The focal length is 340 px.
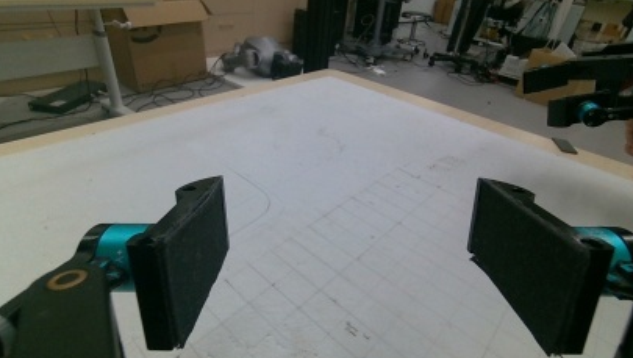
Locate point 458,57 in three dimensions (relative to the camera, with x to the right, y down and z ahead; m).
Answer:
(1.403, -1.203, 3.346)

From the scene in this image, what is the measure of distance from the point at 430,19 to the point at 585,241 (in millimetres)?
4214

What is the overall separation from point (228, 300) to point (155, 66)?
2.35 m

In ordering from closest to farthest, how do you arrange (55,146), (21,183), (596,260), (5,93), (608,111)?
(596,260) → (608,111) → (21,183) → (55,146) → (5,93)

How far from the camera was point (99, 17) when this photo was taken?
5.079 feet

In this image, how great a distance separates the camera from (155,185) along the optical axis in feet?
0.98

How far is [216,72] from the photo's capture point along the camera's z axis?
2.56 meters

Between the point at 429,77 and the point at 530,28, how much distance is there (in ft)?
3.92

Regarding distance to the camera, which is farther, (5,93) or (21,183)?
(5,93)

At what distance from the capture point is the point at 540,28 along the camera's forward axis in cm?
326.6

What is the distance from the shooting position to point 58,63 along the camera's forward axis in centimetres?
153.5

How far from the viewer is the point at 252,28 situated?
3014 mm

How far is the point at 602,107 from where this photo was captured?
0.27 meters

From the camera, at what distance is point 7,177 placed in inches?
11.45

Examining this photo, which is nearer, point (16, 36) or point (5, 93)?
point (16, 36)

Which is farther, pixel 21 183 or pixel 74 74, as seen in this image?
pixel 74 74

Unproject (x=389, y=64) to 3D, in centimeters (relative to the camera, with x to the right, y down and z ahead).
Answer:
(73.6, -114.4, 340.9)

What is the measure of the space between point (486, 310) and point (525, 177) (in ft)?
0.69

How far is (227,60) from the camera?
2.53 m

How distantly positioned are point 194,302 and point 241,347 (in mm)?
122

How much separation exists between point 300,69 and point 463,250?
2312 millimetres

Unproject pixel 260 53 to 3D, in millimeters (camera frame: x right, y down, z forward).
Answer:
(-404, -897, 2436)

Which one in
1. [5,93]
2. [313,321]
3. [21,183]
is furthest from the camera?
[5,93]
